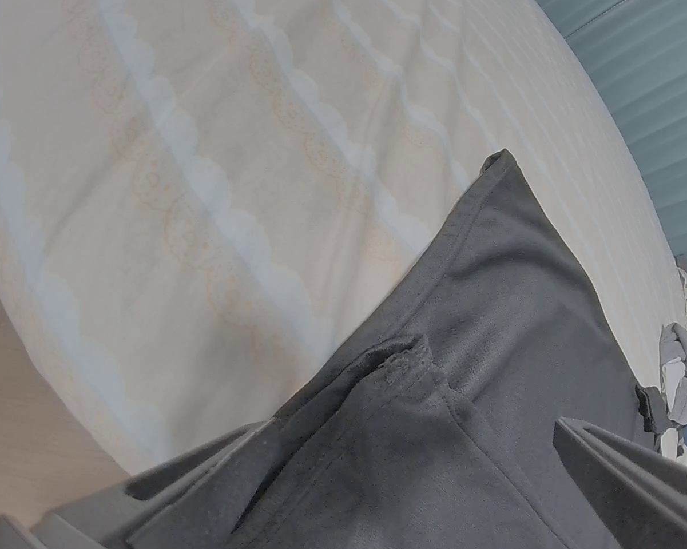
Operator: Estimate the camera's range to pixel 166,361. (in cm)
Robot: 10cm
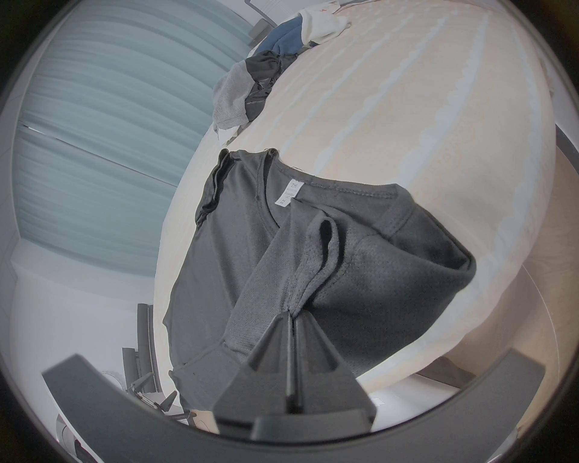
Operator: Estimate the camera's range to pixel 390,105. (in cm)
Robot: 11cm
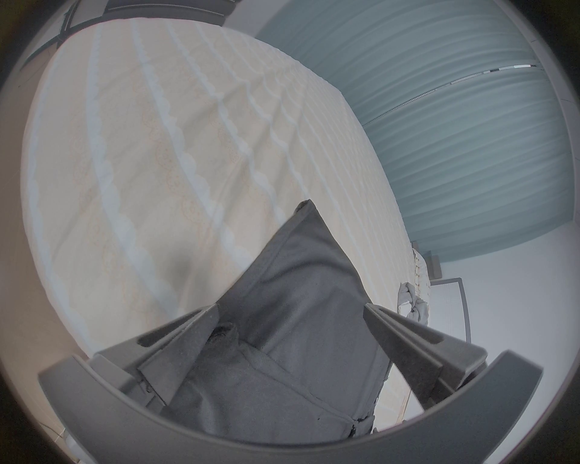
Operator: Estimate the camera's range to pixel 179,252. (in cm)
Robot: 11cm
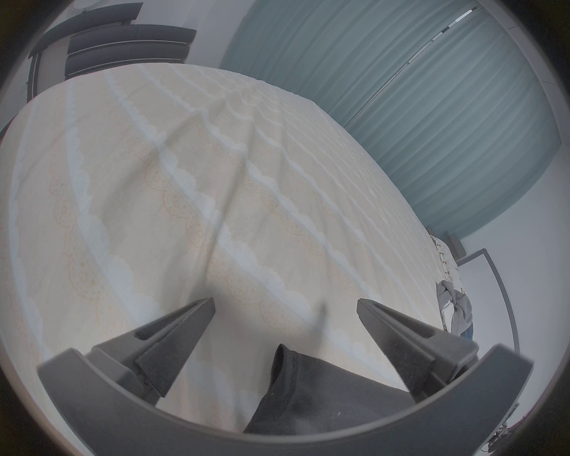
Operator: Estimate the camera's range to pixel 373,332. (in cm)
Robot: 7cm
